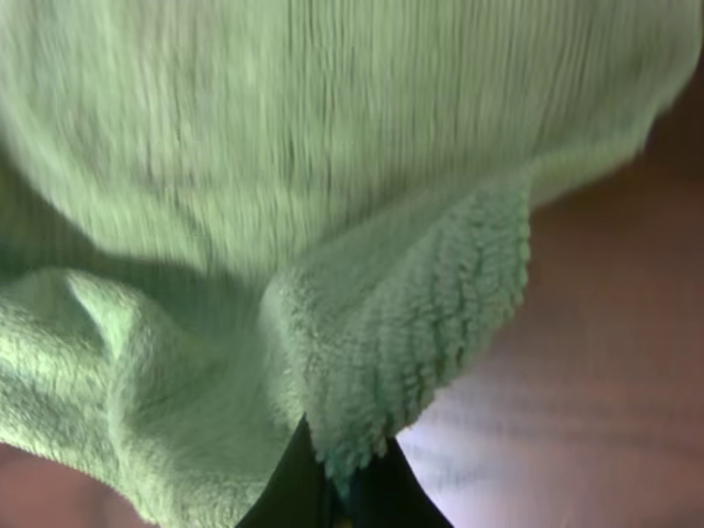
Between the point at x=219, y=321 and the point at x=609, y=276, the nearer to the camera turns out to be the point at x=609, y=276.
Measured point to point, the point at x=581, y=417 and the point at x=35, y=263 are 22.7 centimeters apart.
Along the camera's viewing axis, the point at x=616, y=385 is 15.2 centimeters out.
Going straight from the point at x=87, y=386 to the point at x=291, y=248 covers 10.0 centimeters.
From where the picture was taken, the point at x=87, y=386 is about 18.5 centimeters away.
